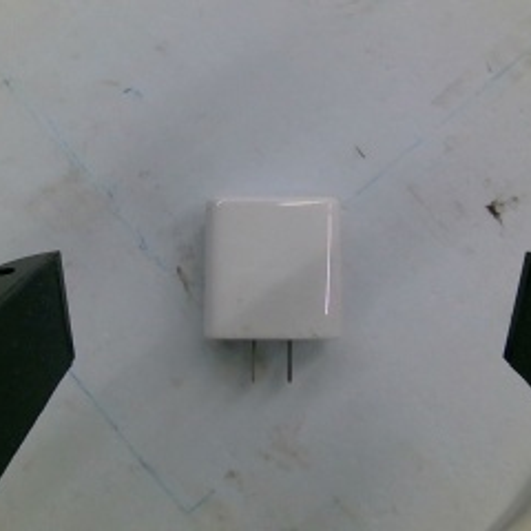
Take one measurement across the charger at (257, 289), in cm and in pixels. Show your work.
True span ≈ 4.6 cm
Endpoints: (204, 289), (339, 289)
Span in the image = 339 − 204 = 135 px
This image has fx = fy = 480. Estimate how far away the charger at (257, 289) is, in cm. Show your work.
Depth = focal length × true span ÷ span in the image = 480 × 4.6 ÷ 135 = 16.4 cm
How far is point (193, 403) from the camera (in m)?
0.184
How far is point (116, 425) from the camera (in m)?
0.183
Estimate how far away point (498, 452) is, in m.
0.181
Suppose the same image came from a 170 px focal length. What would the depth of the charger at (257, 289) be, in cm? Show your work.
Depth = focal length × true span ÷ span in the image = 170 × 4.6 ÷ 135 = 5.8 cm
